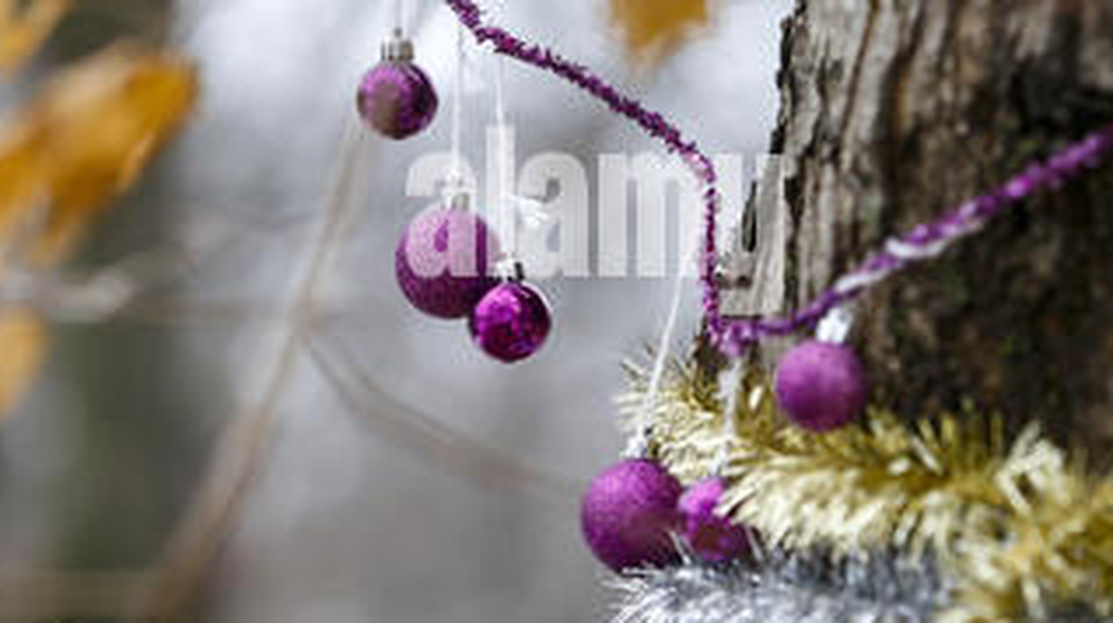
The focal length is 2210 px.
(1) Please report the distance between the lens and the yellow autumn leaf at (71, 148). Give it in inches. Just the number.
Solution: 40.9
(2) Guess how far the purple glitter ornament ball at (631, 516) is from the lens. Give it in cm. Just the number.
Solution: 71.0
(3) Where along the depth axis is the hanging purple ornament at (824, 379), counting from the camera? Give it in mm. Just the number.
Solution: 664
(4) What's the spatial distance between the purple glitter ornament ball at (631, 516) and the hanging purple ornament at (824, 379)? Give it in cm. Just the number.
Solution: 8.7
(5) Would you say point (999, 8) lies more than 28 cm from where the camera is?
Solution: yep
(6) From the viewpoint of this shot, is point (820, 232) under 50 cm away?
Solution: nope
